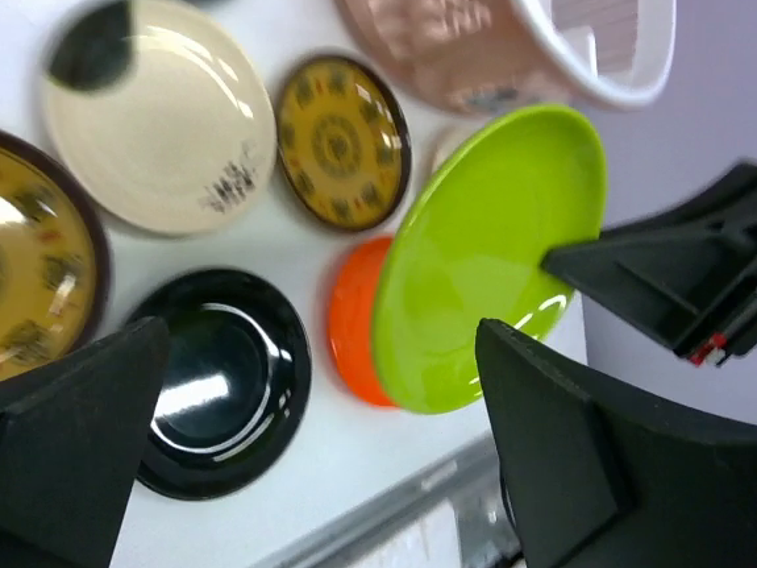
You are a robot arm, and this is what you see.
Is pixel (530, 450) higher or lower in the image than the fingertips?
Lower
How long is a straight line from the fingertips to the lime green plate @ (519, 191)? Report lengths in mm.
Around 137 mm
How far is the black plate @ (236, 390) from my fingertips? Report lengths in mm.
Around 225 mm
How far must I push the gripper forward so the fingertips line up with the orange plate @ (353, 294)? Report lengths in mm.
Around 163 mm
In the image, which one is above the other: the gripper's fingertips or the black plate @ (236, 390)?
The gripper's fingertips
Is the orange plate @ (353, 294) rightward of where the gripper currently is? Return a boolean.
True
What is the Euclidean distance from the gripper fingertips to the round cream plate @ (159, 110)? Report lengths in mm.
Around 245 mm
